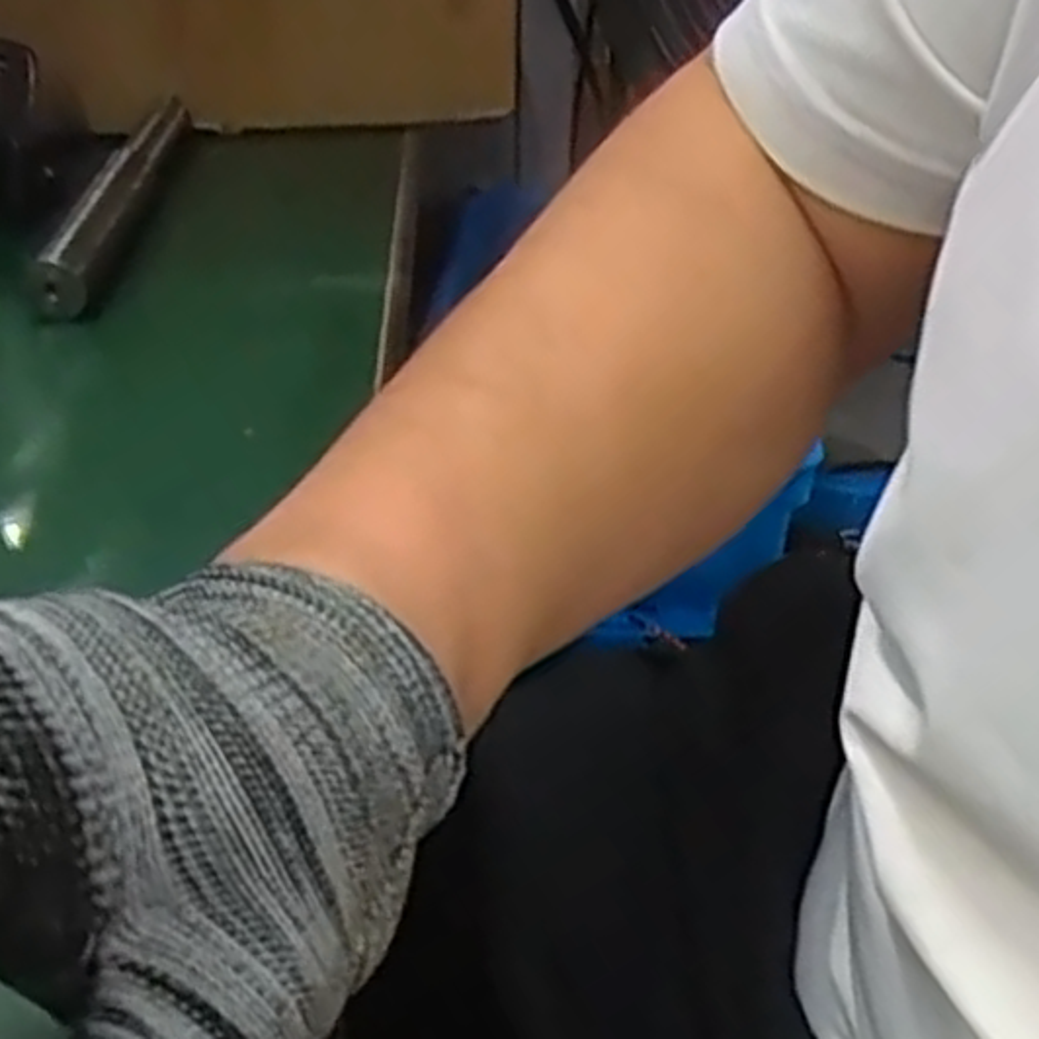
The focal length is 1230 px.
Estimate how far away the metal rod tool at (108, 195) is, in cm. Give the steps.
Edges: (188, 114), (39, 314)
True size across the view ≈ 10.6 cm
Size in pixels = √((188 − 39)² + (314 − 114)²) = 249 px
Depth = focal length × true size / size in pixels = 1230 × 10.6 / 249 = 52.4 cm
